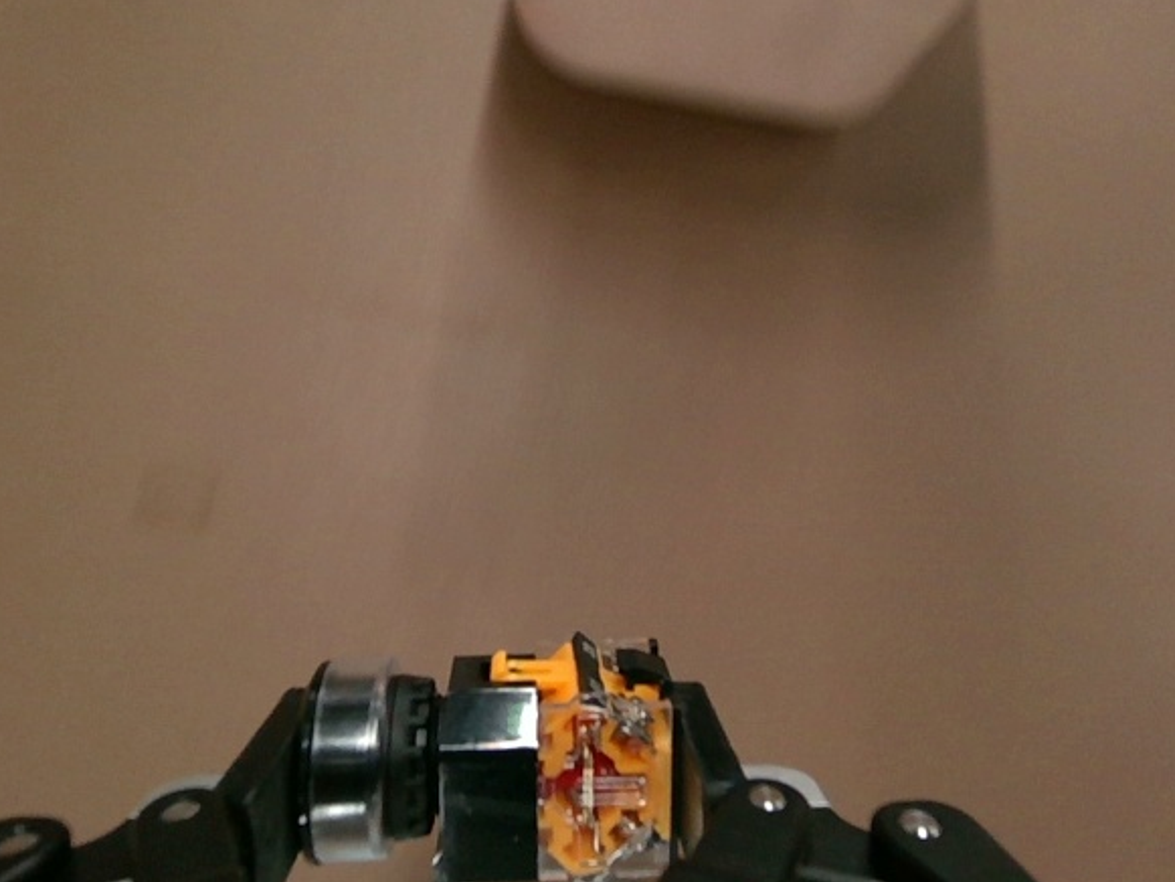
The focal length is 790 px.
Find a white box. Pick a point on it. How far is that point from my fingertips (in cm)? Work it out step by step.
Where the fingertips would meet: pixel (497, 717), depth ≈ 16.4 cm
White box: pixel (763, 19), depth ≈ 31.0 cm
Ahead = object depth - fingertip depth = 31.0 - 16.4 = 14.6 cm
Right of the fingertips ≈ 9.7 cm
Down from the fingertips ≈ -22.3 cm
Distance = sqrt(ahead^2 + right^2 + down^2) = sqrt(14.6^2 + 9.7^2 + (-22.3)^2) = 28.4 cm
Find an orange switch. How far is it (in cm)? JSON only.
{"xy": [561, 779], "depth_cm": 13.2}
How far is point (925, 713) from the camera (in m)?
0.30
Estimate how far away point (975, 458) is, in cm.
34.2
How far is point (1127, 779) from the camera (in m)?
0.30
